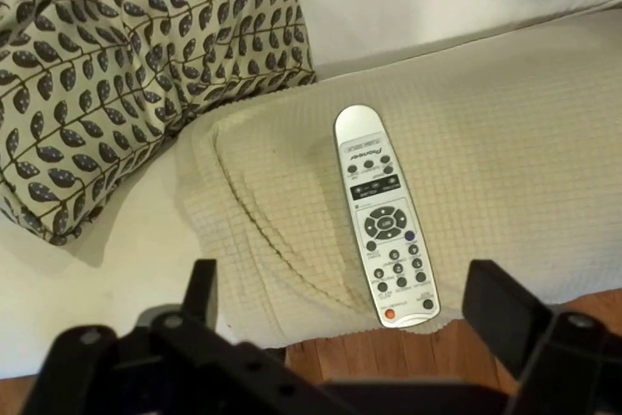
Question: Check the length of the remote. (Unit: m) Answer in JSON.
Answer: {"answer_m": 0.165}

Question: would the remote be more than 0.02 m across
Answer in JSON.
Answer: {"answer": true}

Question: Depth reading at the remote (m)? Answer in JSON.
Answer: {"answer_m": 0.333}

